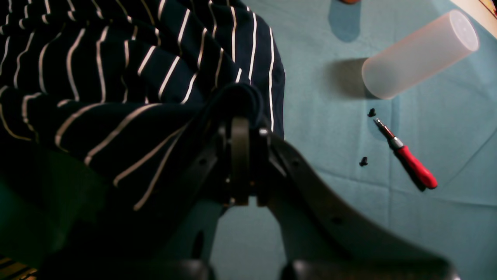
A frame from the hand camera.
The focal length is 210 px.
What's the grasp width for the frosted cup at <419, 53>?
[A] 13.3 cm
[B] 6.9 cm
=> [B]
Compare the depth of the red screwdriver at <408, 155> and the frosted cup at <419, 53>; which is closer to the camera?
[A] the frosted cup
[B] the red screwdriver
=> [A]
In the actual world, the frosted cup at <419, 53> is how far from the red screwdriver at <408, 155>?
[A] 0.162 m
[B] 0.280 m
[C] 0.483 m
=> [A]
